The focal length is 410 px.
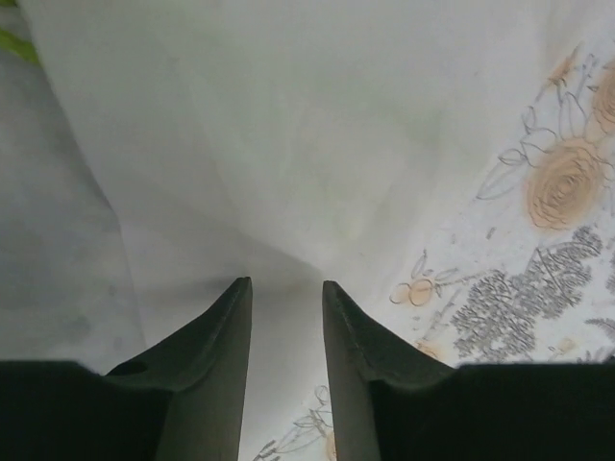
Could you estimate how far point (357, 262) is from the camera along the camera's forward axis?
0.533 feet

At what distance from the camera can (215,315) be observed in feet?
0.343

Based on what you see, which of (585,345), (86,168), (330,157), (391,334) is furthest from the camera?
(585,345)

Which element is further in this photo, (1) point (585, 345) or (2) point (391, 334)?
(1) point (585, 345)

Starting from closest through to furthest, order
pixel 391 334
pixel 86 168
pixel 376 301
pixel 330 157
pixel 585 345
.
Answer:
pixel 391 334 < pixel 86 168 < pixel 330 157 < pixel 376 301 < pixel 585 345

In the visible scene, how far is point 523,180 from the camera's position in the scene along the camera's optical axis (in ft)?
0.567

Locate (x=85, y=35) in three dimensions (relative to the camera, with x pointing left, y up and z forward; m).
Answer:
(0.059, 0.052, 0.108)

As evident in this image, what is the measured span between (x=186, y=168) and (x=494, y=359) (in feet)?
0.572

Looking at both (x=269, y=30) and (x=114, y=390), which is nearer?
(x=114, y=390)

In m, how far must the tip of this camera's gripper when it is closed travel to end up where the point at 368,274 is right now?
0.036

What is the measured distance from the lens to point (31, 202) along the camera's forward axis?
0.121m

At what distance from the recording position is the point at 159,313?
14.6 centimetres

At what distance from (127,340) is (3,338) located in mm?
39

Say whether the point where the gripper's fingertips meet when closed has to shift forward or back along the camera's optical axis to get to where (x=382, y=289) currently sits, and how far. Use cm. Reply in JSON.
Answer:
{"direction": "forward", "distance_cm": 2.2}

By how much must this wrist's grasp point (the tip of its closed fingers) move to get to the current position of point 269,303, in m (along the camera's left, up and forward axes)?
(0.008, -0.007, 0.008)

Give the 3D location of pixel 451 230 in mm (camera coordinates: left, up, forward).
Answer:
(-59, 0, 171)

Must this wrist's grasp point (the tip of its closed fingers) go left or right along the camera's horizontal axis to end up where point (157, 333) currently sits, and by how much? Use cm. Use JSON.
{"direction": "left", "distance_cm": 4.8}

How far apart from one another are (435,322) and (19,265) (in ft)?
0.535

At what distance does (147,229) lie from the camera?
134mm

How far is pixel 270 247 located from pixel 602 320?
18.9 centimetres

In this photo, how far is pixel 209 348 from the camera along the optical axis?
84mm

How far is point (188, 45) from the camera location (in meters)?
0.117

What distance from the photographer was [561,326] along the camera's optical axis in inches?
8.40

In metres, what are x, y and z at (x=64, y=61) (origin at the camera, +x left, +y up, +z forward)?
(0.066, 0.046, 0.109)

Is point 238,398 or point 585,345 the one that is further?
point 585,345

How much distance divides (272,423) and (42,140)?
0.141 m

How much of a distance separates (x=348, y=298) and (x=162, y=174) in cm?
6.9
